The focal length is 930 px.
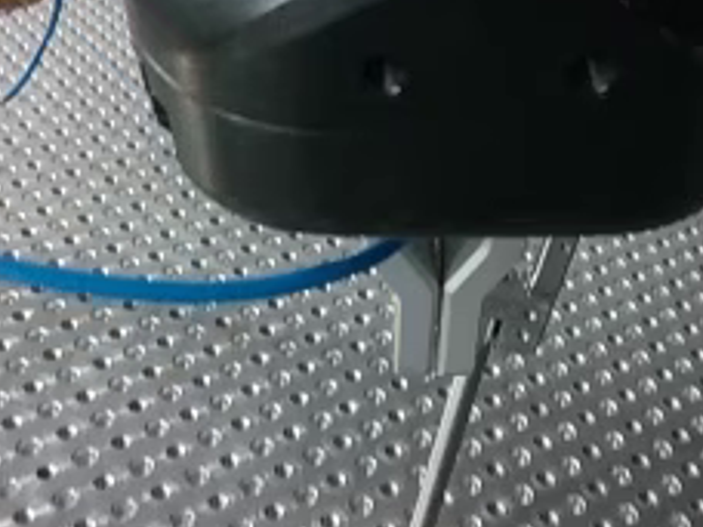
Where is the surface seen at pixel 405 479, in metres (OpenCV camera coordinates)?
(0.020, 0.081, 0.348)

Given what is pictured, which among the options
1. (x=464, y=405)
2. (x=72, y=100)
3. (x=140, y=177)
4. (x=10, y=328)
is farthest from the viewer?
(x=72, y=100)

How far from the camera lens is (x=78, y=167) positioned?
499mm

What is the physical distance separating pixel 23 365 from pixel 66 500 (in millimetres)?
73

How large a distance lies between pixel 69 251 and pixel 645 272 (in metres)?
0.295

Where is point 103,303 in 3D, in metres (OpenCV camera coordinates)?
(-0.108, 0.017, 0.408)

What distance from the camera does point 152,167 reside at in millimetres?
511

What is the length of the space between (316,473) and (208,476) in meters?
0.039

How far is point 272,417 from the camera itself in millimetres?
371

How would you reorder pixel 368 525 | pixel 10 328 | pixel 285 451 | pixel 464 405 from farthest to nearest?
pixel 10 328
pixel 285 451
pixel 368 525
pixel 464 405

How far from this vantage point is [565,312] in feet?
1.495

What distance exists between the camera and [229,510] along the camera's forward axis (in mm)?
324

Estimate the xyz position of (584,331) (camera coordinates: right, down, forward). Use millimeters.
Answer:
(111, 32, 445)

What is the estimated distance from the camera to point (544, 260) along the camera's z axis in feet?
0.775

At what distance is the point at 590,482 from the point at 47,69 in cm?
41.8

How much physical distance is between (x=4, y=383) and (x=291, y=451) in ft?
0.369

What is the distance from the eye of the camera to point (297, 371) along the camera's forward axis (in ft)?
1.278

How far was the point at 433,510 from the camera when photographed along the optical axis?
30.0cm

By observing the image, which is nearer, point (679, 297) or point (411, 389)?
point (411, 389)

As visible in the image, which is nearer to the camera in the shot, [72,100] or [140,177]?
[140,177]

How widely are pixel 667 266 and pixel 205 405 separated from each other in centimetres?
27.6

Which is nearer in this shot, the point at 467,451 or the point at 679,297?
the point at 467,451

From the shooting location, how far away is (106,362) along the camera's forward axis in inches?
14.92
